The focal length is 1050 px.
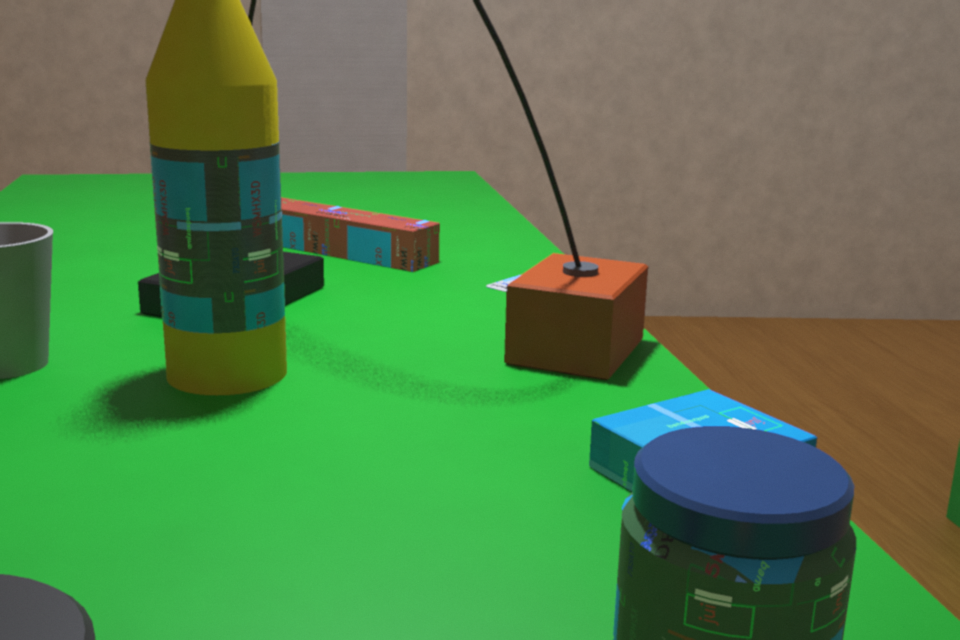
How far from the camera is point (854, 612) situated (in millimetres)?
432

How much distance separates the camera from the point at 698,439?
13.87 inches

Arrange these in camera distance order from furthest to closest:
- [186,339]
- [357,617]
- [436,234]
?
[436,234] → [186,339] → [357,617]

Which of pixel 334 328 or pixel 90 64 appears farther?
pixel 90 64

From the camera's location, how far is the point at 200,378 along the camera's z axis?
2.100ft

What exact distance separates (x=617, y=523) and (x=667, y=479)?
0.18m

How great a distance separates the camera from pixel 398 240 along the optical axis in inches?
36.56

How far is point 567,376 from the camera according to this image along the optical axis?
68.8cm

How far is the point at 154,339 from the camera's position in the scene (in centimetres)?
74.0

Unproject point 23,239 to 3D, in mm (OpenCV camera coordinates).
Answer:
(-301, -53, 691)

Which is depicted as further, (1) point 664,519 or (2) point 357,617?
(2) point 357,617

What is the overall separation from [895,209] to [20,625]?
365.7 centimetres

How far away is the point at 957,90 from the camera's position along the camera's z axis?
11.233 ft

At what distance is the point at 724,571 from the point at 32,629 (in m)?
0.19

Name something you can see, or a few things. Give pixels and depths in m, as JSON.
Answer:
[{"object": "box", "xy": [360, 235], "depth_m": 0.950}]

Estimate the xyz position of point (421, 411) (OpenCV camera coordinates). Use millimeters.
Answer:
(-35, 55, 626)

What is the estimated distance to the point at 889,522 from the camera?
2238 millimetres

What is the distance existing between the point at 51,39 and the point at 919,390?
111.72 inches
